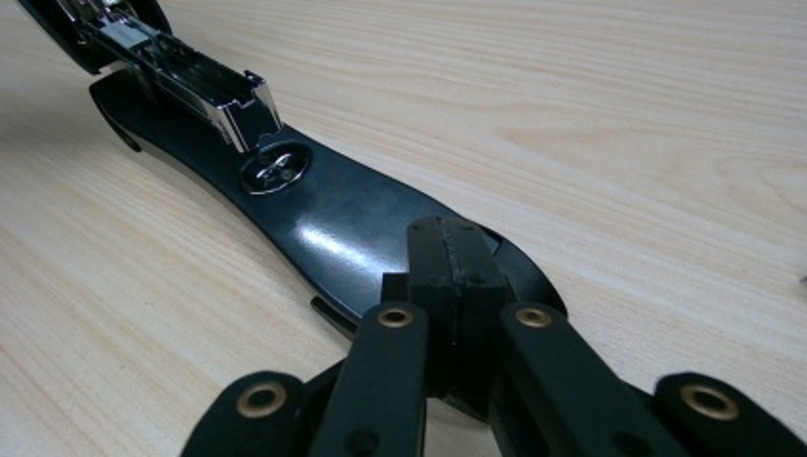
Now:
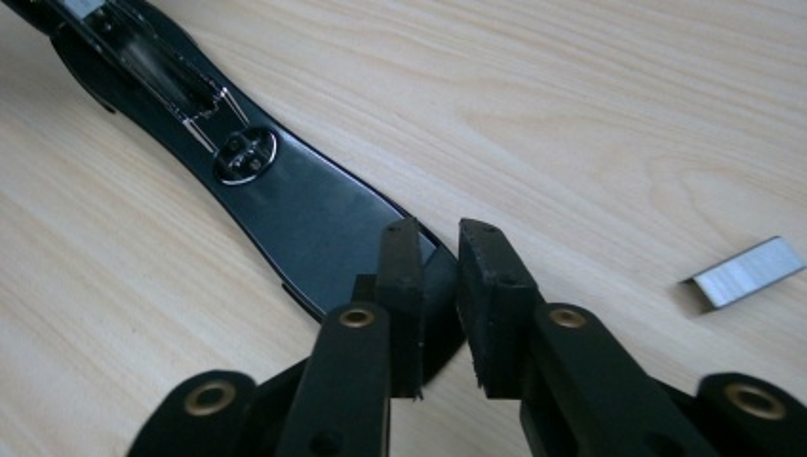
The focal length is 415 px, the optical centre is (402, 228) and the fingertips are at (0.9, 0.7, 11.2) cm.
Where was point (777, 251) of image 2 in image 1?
out of view
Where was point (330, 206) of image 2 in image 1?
[370, 209]
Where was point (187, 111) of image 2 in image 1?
[221, 100]
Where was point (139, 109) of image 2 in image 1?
[166, 134]
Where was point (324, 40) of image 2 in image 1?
[355, 84]
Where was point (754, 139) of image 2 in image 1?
out of view
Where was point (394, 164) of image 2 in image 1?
[436, 180]
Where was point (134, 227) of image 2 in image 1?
[142, 253]
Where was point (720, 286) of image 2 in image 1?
out of view
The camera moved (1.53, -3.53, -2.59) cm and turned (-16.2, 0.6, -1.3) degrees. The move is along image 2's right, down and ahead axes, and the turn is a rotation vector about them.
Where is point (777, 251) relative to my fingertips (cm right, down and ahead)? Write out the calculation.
Match in image 1: out of view, so can't triangulate
Depth by eye ≈ 13.4 cm
Right of the camera = (x − centre x) × depth / focal length = (777 − 402) × 13.4 / 415 = 12.1 cm
Down from the camera = (y − centre y) × depth / focal length = (251 − 228) × 13.4 / 415 = 0.7 cm
From the fingertips = (right, down, depth) − fingertips = (12.1, 0.7, 13.4) − (0.9, 0.7, 11.2) = (11.2, 0.0, 2.2) cm
Is that point where the fingertips would close? no
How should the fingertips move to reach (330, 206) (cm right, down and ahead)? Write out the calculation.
Match in image 1: (370, 209)
Lens distortion: small
Corrected for the turn = (370, 209) rotated by (16.2, -0.6, 1.3) degrees = (366, 86)
Shift in y = 86 − 206 = -120 px
Pixels from centre = 86 − 228 = -142 px
Depth = (focal length × move down − pixels from centre × move ahead) / shift = (415 × (-3.53) − (-142) × (-2.59)) / (-120) = (-1464.95 − 367.78) / (-120) = -1832.73 / (-120) = 15.3 cm
Right of the camera = (x − centre x) × depth / focal length = (330 − 402) × 15.3 / 415 = -2.7 cm
Down from the camera = (y − centre y) × depth / focal length = (206 − 228) × 15.3 / 415 = -0.8 cm
From the fingertips = (right, down, depth) − fingertips = (-2.7, -0.8, 15.3) − (0.9, 0.7, 11.2) = (-3.6, -1.5, 4.1) cm
Is that point where the fingertips would close? no
